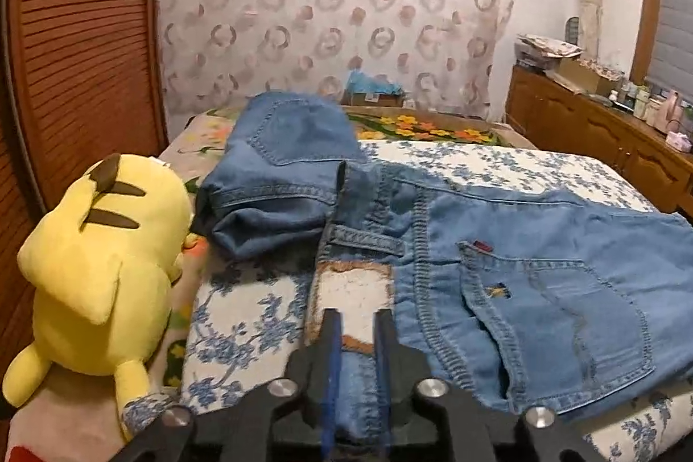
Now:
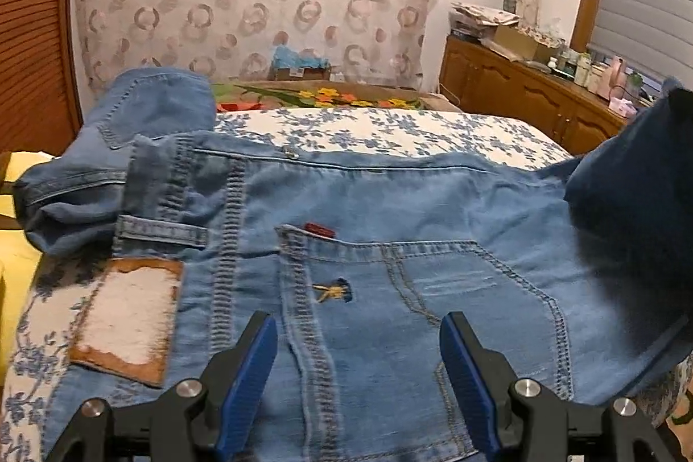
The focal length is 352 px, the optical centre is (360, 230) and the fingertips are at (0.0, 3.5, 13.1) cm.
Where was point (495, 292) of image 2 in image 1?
[600, 296]
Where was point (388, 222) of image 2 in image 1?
[522, 243]
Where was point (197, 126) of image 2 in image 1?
[352, 151]
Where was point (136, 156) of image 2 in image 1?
[351, 178]
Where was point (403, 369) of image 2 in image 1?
[552, 341]
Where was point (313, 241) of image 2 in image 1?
[479, 255]
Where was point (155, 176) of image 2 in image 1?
[364, 196]
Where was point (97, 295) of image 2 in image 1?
[319, 289]
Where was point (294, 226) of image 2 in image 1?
[469, 243]
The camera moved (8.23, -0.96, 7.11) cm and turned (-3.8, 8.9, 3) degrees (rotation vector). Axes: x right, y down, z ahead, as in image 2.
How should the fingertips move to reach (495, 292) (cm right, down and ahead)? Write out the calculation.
In image 1: (600, 296)
Lens distortion: too large to triangulate
Estimated depth ≈ 21.2 cm
Right of the camera ≈ 8.7 cm
Down from the camera ≈ 4.0 cm
From the fingertips = (right, down, depth) - fingertips = (8.7, 4.0, 21.2) - (0.0, 3.5, 13.1) = (8.7, 0.5, 8.1) cm
Is that point where the fingertips would close? no
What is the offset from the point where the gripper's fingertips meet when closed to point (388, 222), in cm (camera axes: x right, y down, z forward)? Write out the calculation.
In image 1: (522, 243)
Lens distortion: too large to triangulate
Estimated depth ≈ 24.4 cm
Right of the camera = (x - centre x) × depth / focal length = (388 - 360) × 24.4 / 352 = 1.9 cm
Down from the camera = (y - centre y) × depth / focal length = (222 - 230) × 24.4 / 352 = -0.6 cm
From the fingertips = (right, down, depth) - fingertips = (1.9, -0.6, 24.4) - (0.0, 3.5, 13.1) = (1.9, -4.1, 11.3) cm
Is that point where the fingertips would close? no
